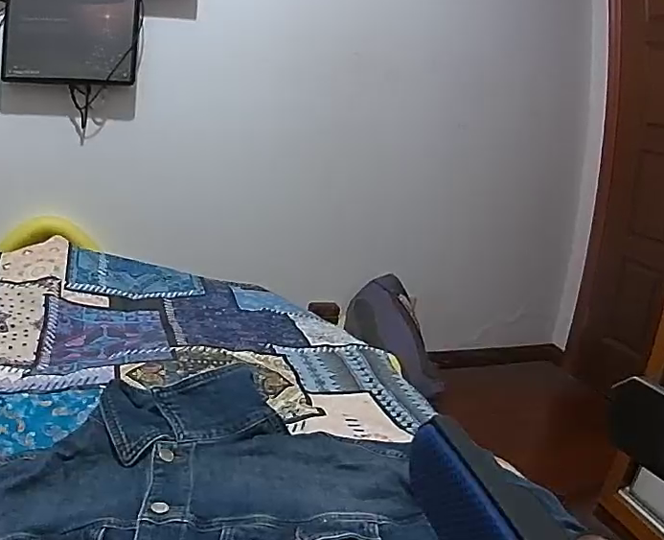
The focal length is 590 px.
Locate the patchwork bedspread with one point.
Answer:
(124, 327)

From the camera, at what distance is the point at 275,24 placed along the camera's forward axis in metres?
1.76

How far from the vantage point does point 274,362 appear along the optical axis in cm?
82.7

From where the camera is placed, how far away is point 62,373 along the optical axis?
0.69 metres

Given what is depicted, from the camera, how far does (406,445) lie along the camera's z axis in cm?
62.3

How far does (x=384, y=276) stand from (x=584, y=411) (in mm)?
982

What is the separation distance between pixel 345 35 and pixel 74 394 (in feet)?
5.14

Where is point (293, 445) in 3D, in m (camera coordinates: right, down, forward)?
(-0.035, 0.185, 0.609)

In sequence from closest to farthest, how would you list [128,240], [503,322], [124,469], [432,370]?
[124,469] → [128,240] → [432,370] → [503,322]

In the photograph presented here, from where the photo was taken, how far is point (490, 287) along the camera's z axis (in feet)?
7.68

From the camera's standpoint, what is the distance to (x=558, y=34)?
219.6cm

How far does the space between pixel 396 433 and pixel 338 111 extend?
142.7 centimetres

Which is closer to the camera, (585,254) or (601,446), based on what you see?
(601,446)

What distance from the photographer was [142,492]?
519 millimetres

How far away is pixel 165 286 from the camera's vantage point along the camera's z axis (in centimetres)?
106.1

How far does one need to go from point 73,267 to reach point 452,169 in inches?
59.47

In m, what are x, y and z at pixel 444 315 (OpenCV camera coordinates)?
(0.446, 0.173, 2.290)

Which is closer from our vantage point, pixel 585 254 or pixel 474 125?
pixel 474 125
